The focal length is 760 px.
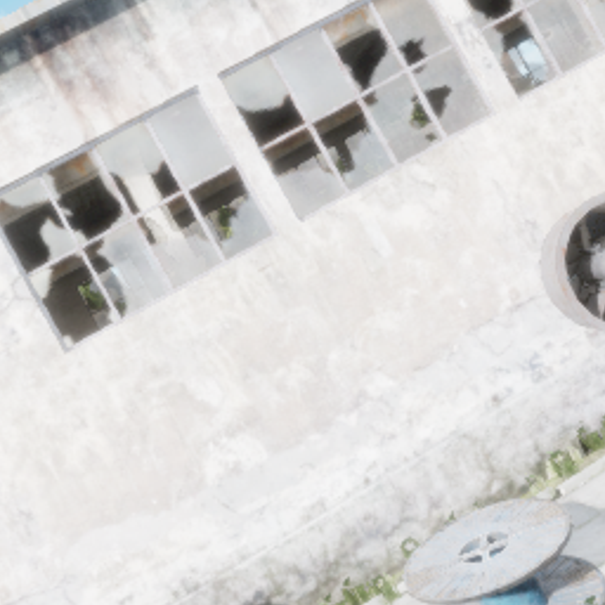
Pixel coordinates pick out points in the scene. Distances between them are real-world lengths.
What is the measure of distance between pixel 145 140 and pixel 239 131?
3274 millimetres

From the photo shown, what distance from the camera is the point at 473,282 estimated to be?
12370 millimetres

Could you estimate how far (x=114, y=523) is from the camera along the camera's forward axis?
10929mm

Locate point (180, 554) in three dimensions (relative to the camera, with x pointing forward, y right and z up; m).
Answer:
(11.13, -1.87, -3.75)

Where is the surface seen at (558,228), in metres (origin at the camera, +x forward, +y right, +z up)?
(12.45, 3.87, 1.17)

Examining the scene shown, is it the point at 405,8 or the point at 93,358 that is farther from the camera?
the point at 405,8

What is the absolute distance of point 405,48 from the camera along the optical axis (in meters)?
31.2

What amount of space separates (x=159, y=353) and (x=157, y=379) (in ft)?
1.28

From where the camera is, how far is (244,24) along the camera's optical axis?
38.5 ft

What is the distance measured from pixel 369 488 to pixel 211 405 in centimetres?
275

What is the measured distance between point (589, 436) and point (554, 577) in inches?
135

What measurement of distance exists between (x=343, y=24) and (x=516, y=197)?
5.27 meters

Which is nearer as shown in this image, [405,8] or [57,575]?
[57,575]

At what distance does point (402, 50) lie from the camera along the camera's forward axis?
3142 cm

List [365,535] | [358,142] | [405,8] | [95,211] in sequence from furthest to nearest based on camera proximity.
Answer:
[358,142], [95,211], [405,8], [365,535]

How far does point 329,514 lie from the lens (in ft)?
38.3

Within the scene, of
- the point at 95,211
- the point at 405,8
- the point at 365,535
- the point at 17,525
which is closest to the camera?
the point at 17,525

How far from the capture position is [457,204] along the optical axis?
12.4 m

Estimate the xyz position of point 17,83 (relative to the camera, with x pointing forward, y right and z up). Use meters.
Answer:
(10.91, -4.33, 3.31)

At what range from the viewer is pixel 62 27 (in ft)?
36.4

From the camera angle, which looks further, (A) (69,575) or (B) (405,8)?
(B) (405,8)

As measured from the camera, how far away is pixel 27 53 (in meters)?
11.0

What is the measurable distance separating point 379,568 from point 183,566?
300 centimetres
